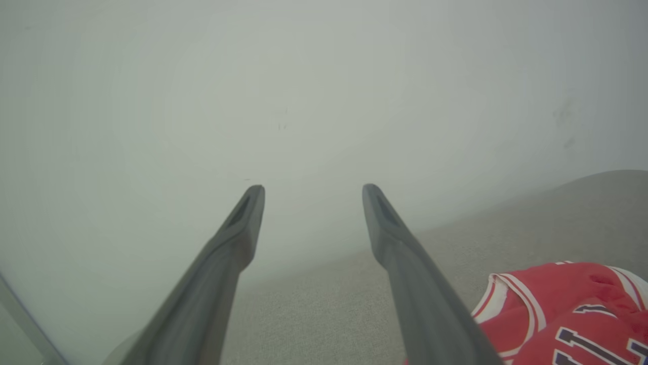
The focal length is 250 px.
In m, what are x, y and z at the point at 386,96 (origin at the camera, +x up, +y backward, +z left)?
(0.177, -0.547, -0.144)

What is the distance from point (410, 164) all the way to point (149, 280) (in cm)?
67.5

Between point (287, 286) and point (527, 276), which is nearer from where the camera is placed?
point (527, 276)

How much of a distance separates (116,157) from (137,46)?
224 millimetres

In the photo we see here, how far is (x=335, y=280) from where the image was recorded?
40.0cm

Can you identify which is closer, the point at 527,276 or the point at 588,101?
the point at 527,276

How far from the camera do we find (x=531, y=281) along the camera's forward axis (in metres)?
0.277

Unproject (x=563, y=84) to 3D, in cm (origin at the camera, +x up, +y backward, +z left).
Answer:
(23.6, -60.6, -63.0)

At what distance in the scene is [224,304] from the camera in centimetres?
6.6

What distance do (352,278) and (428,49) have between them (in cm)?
50.1

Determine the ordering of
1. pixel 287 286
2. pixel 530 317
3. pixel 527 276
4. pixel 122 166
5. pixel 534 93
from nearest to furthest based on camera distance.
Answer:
1. pixel 530 317
2. pixel 527 276
3. pixel 287 286
4. pixel 122 166
5. pixel 534 93

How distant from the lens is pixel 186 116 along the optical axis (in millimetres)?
497

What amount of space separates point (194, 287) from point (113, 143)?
1.917ft

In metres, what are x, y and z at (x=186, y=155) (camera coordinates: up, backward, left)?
(0.042, -0.514, 0.281)

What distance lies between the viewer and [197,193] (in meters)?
0.536

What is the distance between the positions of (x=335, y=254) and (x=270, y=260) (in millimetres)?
162

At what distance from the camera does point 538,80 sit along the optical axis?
1.948 feet

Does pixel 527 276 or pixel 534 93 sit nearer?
pixel 527 276

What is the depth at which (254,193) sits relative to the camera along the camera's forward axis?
0.315 ft

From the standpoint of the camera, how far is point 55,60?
1.436ft

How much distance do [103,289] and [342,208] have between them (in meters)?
0.592

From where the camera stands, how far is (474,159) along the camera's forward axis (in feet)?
2.028

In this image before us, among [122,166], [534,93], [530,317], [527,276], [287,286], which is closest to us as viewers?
[530,317]
